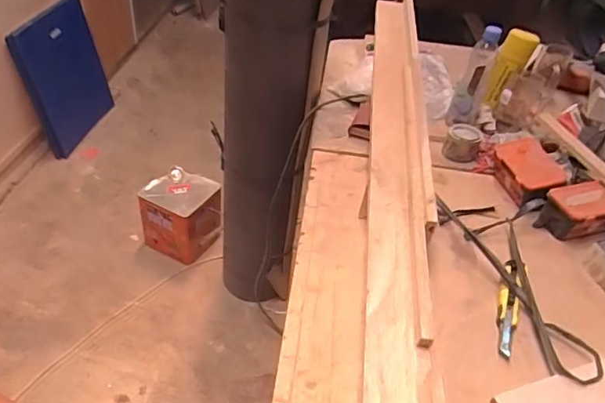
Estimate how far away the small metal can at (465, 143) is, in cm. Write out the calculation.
Edge pixels: (443, 143), (482, 142)
Physical size ≈ 8.5 cm
Size in the image = √((482 − 443)² + (143 − 142)²) = 39 px
Focal length ≈ 500 px
Distance from the camera = focal length × physical size ÷ size in the image = 500 × 8.5 ÷ 39 = 109.0 cm
